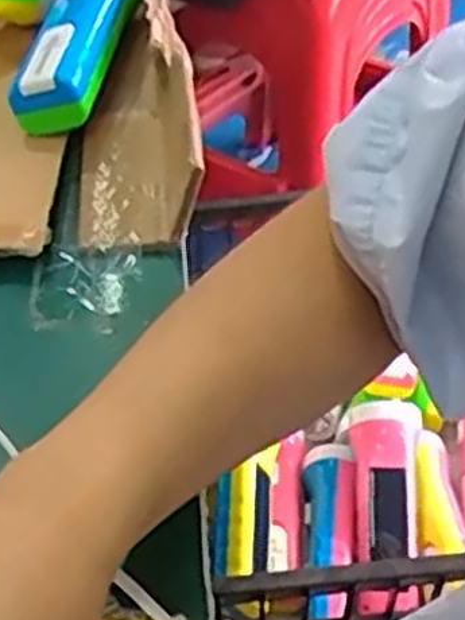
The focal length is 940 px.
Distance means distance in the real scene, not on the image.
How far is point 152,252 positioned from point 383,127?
0.15 m

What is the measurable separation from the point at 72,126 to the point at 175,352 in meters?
0.24

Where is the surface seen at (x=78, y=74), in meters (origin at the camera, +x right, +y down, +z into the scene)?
(-0.083, -0.124, 0.514)

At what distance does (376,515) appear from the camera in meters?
0.71

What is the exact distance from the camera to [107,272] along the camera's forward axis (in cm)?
45.7

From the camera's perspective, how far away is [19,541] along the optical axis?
0.25 m

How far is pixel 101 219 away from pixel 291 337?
0.18 meters

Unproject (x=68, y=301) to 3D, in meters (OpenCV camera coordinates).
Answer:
(-0.078, -0.004, 0.445)

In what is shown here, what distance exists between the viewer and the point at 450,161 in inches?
12.67

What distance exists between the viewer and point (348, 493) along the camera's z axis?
2.328ft

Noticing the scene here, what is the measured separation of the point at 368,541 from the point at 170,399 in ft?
1.44

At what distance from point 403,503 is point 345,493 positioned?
42 mm

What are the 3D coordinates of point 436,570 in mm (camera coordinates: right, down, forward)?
(122, 158, 575)

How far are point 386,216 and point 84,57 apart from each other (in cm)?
25.3

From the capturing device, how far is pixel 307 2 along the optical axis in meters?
1.31

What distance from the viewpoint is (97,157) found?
0.52m

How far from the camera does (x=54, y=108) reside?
50.5 centimetres

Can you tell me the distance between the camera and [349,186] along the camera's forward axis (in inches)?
13.54
